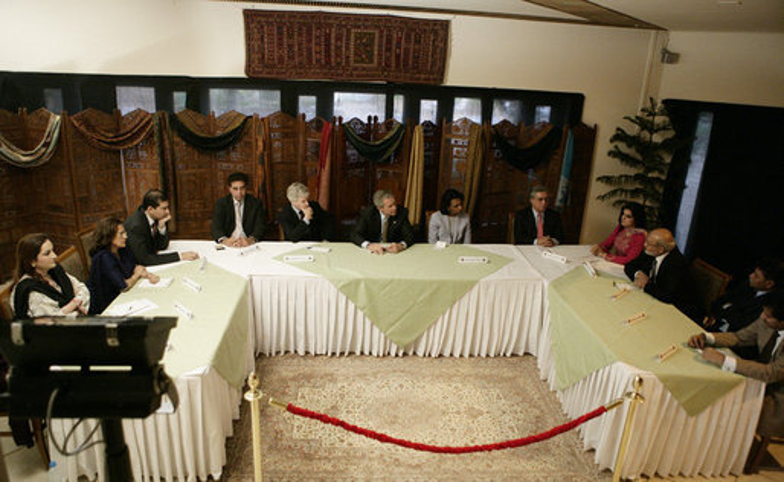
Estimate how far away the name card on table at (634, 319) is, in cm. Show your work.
Opposite edges: (624, 323), (646, 313)
Real size ≈ 16.0 cm
Size in pixels = √((646 - 624)² + (323 - 313)²) = 24 px
Focal length ≈ 500 px
Distance = focal length · real size / size in pixels = 500 · 16.0 / 24 = 333.3 cm
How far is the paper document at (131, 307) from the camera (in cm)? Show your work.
Opposite edges: (105, 314), (155, 303)
Real size ≈ 32.0 cm
Size in pixels = √((155 - 105)² + (314 - 303)²) = 51 px
Distance = focal length · real size / size in pixels = 500 · 32.0 / 51 = 313.7 cm
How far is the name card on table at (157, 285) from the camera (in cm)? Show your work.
Opposite edges: (137, 284), (172, 282)
Real size ≈ 24.7 cm
Size in pixels = √((172 - 137)² + (284 - 282)²) = 35 px
Distance = focal length · real size / size in pixels = 500 · 24.7 / 35 = 352.9 cm
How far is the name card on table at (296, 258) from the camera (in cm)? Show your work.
Opposite edges: (282, 258), (314, 258)
Real size ≈ 25.7 cm
Size in pixels = 314 - 282 = 32 px
Distance = focal length · real size / size in pixels = 500 · 25.7 / 32 = 401.6 cm
